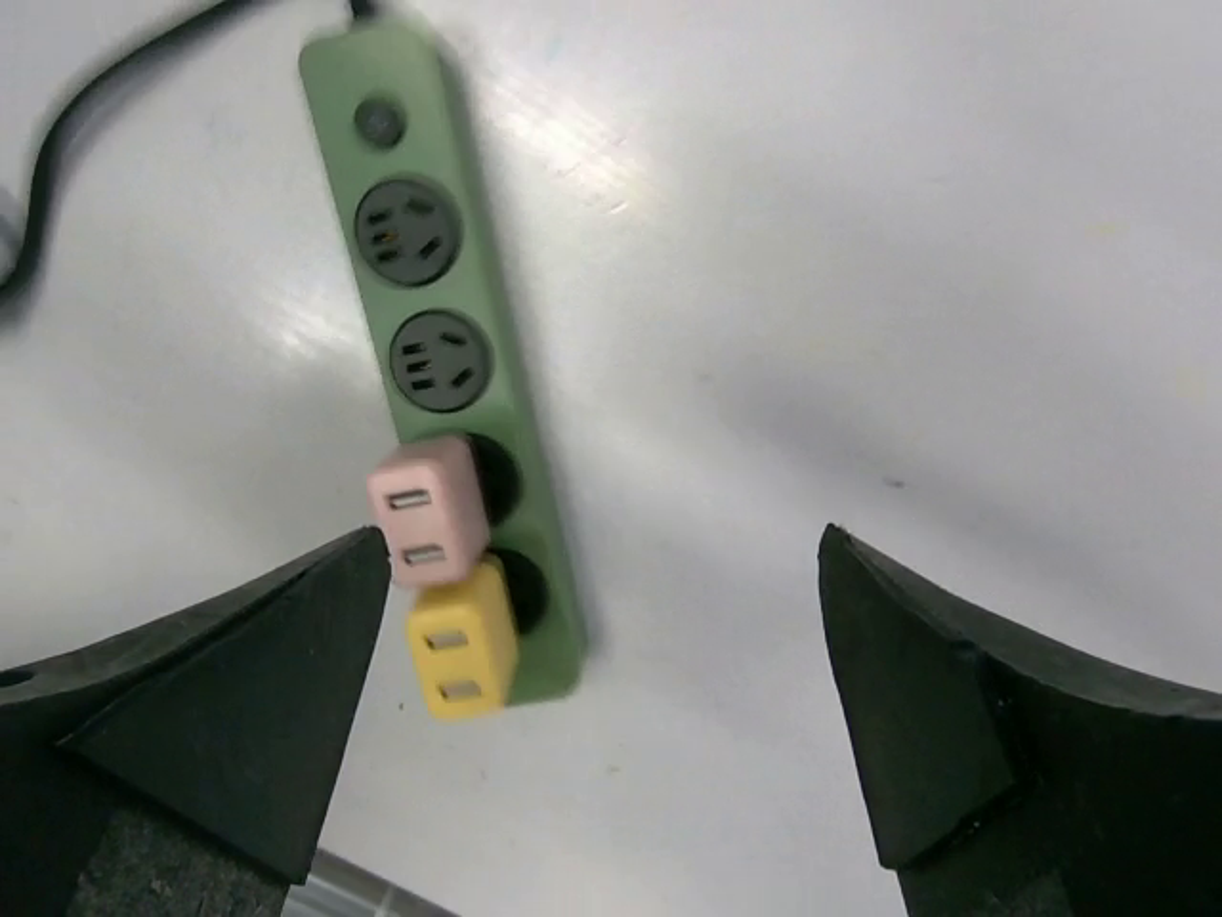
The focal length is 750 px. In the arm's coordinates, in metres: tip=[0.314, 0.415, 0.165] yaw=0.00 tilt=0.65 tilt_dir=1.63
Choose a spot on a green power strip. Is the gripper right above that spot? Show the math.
Green power strip: at (384, 94)
Going straight down, the gripper lands at: (632, 420)
Gap right in the picture ≈ -0.075 m
Gap up in the picture ≈ 0.109 m
Picture right, in the arm's axes = (cos(yaw), sin(yaw)) = (cos(0.00), sin(0.00)) = (1.000, 0.000)
Picture up, in the arm's axes = (-sin(yaw), cos(yaw)) = (0.000, 1.000)
Move = gap right × picture right + gap up × picture up = -0.075 × (1.000, 0.000) + 0.109 × (0.000, 1.000) = (-0.075, 0.109) m
Target = tip + move = (0.314, 0.415) + (-0.075, 0.109) = (0.239, 0.524) m
Distance to move = √((-0.075)² + 0.109²) = 0.132 m
Lined up (within 0.02 m)? 0.132 ≥ 0.02, so no
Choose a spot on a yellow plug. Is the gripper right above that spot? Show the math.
Yellow plug: at (461, 625)
Going straight down, the gripper lands at: (632, 420)
Gap right in the picture ≈ -0.048 m
Gap up in the picture ≈ -0.048 m
Picture right, in the arm's axes = (cos(yaw), sin(yaw)) = (cos(0.00), sin(0.00)) = (1.000, 0.000)
Picture up, in the arm's axes = (-sin(yaw), cos(yaw)) = (0.000, 1.000)
Move = gap right × picture right + gap up × picture up = -0.048 × (1.000, 0.000) + (-0.048) × (0.000, 1.000) = (-0.048, -0.048) m
Target = tip + move = (0.314, 0.415) + (-0.048, -0.048) = (0.266, 0.367) m
Distance to move = √((-0.048)² + (-0.048)²) = 0.068 m
Lined up (within 0.02 m)? 0.068 ≥ 0.02, so no
